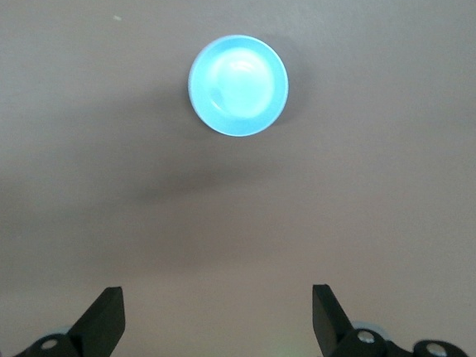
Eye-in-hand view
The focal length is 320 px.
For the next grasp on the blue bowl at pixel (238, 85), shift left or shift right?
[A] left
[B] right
[B]
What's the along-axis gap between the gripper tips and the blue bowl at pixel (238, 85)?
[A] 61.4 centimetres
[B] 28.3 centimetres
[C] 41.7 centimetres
[B]
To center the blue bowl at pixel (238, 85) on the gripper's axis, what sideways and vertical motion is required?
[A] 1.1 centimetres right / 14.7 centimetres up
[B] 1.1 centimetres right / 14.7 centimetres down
[A]
